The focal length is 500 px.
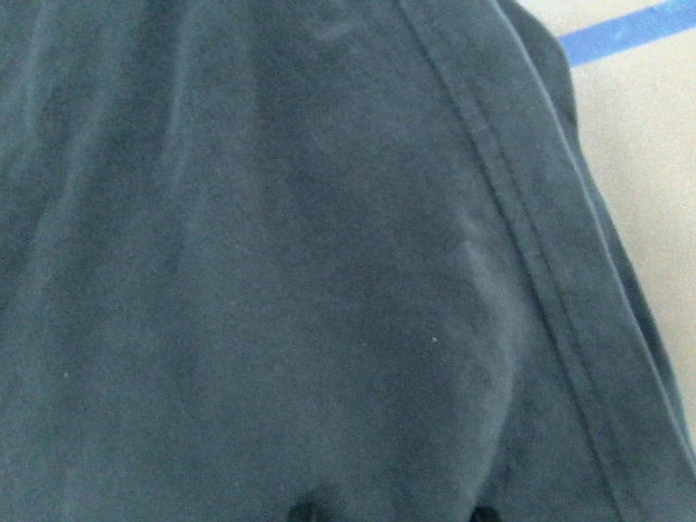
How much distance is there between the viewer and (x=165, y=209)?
15.3cm

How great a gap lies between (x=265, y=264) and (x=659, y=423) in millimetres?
112

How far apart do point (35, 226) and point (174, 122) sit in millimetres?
56

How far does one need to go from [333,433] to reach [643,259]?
0.097m

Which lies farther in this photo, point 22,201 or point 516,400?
point 22,201

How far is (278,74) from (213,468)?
11.5cm

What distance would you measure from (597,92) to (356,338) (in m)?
0.096

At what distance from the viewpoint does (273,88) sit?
151 mm

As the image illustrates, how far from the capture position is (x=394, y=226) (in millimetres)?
141

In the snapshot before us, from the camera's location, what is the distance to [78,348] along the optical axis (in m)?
0.155

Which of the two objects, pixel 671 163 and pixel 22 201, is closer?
pixel 671 163

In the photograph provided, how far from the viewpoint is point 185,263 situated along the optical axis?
0.151m

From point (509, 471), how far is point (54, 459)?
133 millimetres

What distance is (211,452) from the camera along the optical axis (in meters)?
0.140

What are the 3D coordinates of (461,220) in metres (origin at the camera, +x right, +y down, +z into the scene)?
(0.030, -0.011, 0.136)

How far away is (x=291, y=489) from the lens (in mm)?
137

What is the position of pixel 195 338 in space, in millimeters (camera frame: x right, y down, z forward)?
(-45, 23, 148)

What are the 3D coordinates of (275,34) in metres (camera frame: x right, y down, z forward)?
(-0.022, -0.067, 0.150)

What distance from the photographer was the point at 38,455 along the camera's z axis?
6.01 inches

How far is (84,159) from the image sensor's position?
0.157m
